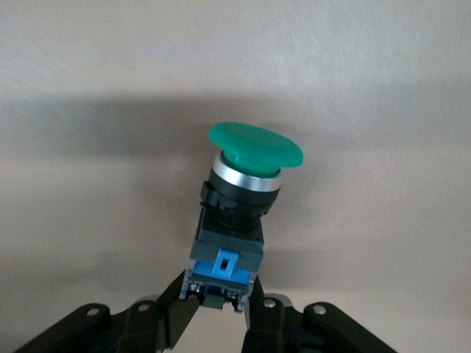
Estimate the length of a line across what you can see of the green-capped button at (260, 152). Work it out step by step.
Actual size ≈ 3.7 cm
Edge pixels: (208, 137), (299, 164)
Apparent size = sqrt((299 - 208)^2 + (164 - 137)^2) = 95 px
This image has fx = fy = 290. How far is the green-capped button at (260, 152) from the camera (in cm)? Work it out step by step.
Distance from the camera = focal length * actual size / apparent size = 290 * 3.7 / 95 = 11.3 cm
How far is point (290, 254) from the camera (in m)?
0.17
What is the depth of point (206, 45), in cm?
13.4
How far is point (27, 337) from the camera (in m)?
0.19
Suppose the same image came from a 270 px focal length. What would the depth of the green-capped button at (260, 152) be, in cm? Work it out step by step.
Distance from the camera = focal length * actual size / apparent size = 270 * 3.7 / 95 = 10.5 cm
